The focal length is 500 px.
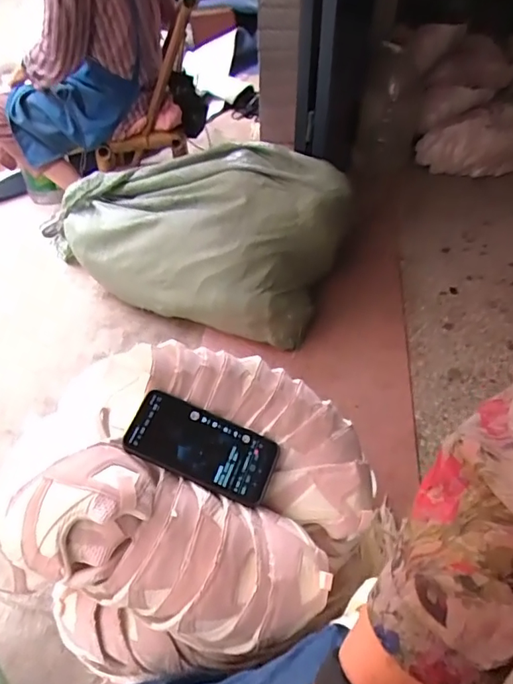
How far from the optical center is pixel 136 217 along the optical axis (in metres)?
1.240

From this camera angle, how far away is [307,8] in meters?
1.012

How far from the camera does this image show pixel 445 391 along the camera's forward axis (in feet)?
3.777

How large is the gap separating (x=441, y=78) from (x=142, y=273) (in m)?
1.814

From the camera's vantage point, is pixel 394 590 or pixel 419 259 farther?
pixel 419 259

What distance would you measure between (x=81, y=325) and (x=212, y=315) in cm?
42.5

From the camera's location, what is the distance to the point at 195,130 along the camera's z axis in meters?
1.744

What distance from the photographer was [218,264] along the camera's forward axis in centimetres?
108.9

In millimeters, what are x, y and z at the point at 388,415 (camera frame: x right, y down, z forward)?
(293, 164, 1105)

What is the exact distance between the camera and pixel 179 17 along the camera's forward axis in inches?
52.81

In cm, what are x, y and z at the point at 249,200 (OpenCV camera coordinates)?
(-1.5, -31.5, 110.9)

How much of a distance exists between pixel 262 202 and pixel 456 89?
4.544ft

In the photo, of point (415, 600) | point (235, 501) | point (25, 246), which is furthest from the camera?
point (25, 246)

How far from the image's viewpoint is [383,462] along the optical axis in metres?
0.996

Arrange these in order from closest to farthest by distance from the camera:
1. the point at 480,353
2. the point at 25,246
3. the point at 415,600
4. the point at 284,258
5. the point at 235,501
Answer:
the point at 415,600
the point at 235,501
the point at 284,258
the point at 480,353
the point at 25,246

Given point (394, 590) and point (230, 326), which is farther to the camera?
point (230, 326)

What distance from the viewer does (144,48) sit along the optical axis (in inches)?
58.47

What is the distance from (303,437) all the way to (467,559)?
0.331 m

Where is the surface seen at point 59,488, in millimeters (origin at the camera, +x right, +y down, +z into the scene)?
(-189, 140, 479)

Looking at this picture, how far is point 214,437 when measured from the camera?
1.865 ft

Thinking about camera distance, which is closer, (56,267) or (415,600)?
(415,600)

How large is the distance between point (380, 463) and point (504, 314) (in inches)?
24.11

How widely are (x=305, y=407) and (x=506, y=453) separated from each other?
0.338 m
